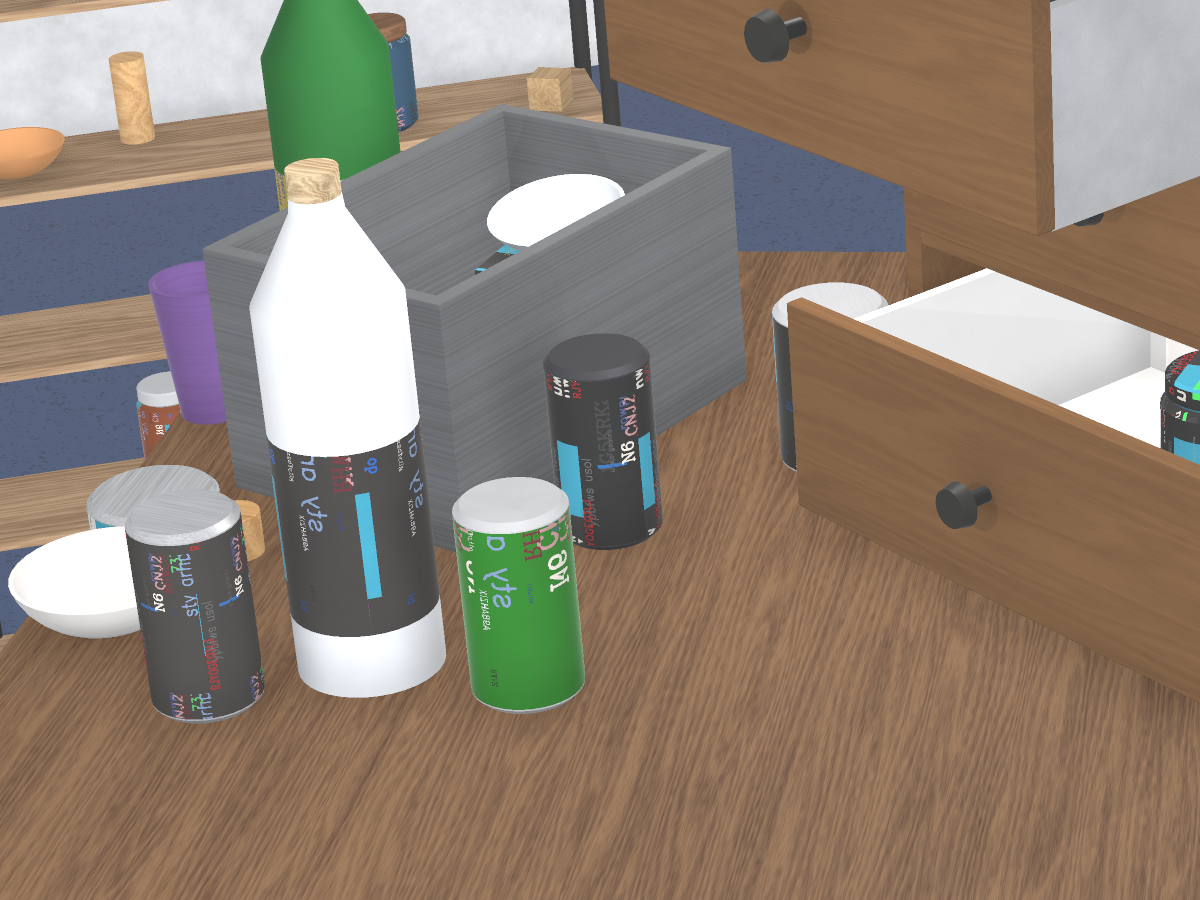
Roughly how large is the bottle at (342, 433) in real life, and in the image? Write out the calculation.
Real span ≈ 31.8 cm
Edge pixels: (311, 158), (372, 696)
Span in pixels = √((372 - 311)² + (696 - 158)²) = 541 px
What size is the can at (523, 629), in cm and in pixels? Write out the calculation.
Real span ≈ 13.3 cm
Edge pixels: (507, 478), (532, 712)
Span in pixels = √((532 - 507)² + (712 - 478)²) = 235 px
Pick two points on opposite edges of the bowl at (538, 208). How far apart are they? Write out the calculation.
Real span ≈ 8.6 cm
Edge pixels: (492, 233), (599, 176)
Span in pixels = √((599 - 492)² + (233 - 176)²) = 121 px
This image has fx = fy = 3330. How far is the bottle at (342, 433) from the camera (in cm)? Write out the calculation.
Depth = focal length × real span / span in pixels = 3330 × 31.8 / 541 = 195.7 cm
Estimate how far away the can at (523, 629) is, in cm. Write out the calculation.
Depth = focal length × real span / span in pixels = 3330 × 13.3 / 235 = 188.5 cm
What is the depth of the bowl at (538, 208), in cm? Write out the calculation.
Depth = focal length × real span / span in pixels = 3330 × 8.6 / 121 = 236.7 cm
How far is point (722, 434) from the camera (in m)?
2.22
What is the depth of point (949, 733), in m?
1.84
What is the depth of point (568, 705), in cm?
190.5
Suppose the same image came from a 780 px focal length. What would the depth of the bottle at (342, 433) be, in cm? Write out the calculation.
Depth = focal length × real span / span in pixels = 780 × 31.8 / 541 = 45.8 cm
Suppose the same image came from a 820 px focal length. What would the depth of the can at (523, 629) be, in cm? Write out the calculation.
Depth = focal length × real span / span in pixels = 820 × 13.3 / 235 = 46.4 cm
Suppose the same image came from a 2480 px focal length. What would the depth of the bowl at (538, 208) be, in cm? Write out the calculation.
Depth = focal length × real span / span in pixels = 2480 × 8.6 / 121 = 176.3 cm
